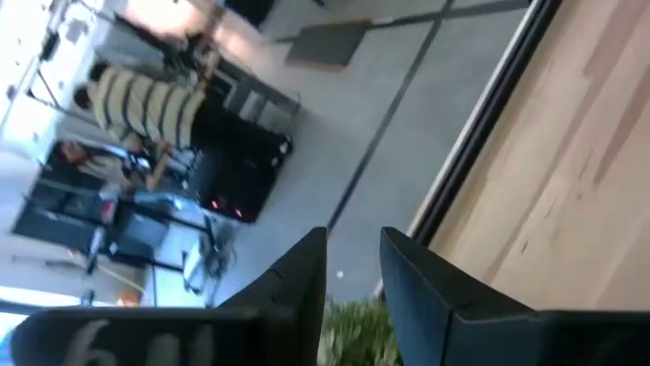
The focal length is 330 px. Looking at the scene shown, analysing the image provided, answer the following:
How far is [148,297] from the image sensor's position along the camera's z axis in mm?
4842

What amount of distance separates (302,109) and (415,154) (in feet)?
5.388

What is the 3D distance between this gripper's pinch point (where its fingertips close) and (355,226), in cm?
181.7

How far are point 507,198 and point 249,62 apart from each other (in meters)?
5.114

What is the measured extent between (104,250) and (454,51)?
3305mm

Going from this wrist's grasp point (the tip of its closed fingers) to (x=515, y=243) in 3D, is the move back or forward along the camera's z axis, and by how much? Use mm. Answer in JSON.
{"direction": "forward", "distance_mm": 254}

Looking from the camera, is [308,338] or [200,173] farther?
[200,173]

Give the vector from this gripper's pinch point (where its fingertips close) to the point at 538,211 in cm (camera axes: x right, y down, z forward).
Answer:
(22.2, 1.0, 24.8)

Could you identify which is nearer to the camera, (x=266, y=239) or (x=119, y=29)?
(x=266, y=239)

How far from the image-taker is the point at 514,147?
407mm

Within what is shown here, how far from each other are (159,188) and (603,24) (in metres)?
3.445

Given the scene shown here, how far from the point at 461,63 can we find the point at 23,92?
12.758 feet

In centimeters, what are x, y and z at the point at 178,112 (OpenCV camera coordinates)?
(-108.4, -53.4, 238.1)

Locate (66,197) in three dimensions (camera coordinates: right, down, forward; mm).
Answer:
(-2153, 98, 2685)

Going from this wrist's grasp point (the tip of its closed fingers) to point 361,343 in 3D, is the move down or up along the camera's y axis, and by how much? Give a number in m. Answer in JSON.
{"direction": "down", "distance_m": 0.095}

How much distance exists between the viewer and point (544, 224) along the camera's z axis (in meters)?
0.348

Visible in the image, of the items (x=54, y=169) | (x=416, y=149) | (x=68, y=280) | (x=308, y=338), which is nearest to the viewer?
(x=308, y=338)

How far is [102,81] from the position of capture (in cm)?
231.3

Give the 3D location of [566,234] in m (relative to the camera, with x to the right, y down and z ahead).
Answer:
(0.242, 0.049, 0.330)

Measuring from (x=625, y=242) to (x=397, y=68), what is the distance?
207.7cm

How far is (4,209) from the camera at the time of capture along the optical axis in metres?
4.118

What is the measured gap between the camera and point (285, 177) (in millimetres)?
2850

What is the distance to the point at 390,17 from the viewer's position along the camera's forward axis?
2508 mm

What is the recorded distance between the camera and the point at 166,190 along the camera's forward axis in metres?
3.216

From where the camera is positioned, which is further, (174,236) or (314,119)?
(174,236)

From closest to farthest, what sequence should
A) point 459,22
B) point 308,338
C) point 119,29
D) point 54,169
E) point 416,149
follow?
point 308,338 < point 416,149 < point 459,22 < point 54,169 < point 119,29

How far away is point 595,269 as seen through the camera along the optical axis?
30.1 cm
